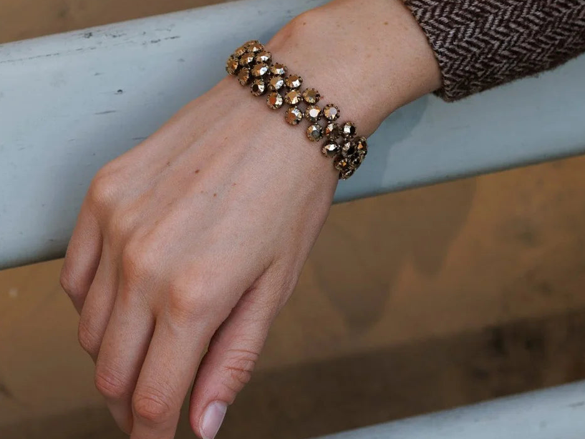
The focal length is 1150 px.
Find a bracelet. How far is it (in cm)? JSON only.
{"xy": [299, 105], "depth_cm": 40.9}
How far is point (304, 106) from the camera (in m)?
0.410
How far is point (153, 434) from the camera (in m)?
0.413
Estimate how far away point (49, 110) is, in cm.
45.0
